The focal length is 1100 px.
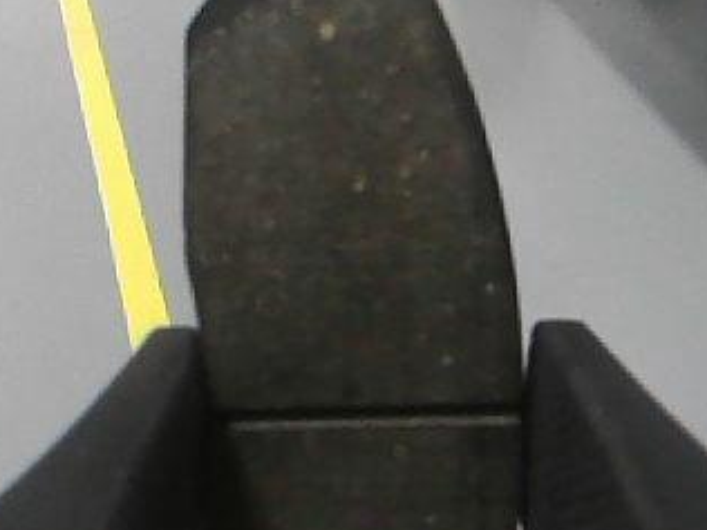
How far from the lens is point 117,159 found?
1773 mm

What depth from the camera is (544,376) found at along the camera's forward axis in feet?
0.360

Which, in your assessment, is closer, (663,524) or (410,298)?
(663,524)

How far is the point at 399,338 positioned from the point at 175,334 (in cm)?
2.6

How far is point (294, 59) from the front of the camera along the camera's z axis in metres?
0.133

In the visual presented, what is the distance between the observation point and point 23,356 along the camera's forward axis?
144.9 cm

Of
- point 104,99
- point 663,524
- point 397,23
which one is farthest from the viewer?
point 104,99

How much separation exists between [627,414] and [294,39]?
0.061 metres

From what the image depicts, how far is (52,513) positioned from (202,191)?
2.23 inches

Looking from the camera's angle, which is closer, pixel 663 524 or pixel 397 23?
pixel 663 524

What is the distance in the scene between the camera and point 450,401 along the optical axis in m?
0.132

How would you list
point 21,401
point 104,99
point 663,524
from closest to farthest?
1. point 663,524
2. point 21,401
3. point 104,99

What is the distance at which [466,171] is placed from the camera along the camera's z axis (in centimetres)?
13.0

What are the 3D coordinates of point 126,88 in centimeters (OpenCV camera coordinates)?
(-40.5, -31.4, 194.5)

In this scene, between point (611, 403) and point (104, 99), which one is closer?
point (611, 403)

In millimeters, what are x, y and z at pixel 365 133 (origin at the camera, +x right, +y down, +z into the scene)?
(1, -16, 133)

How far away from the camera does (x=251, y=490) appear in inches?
5.16

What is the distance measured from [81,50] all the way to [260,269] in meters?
1.995

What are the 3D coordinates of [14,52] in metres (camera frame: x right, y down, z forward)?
(-0.622, -0.388, 1.999)

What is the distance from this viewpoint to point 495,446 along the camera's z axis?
0.133 m

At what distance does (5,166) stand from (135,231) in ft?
0.876

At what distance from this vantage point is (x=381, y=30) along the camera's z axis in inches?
5.17

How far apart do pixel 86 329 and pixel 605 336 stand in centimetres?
71.9
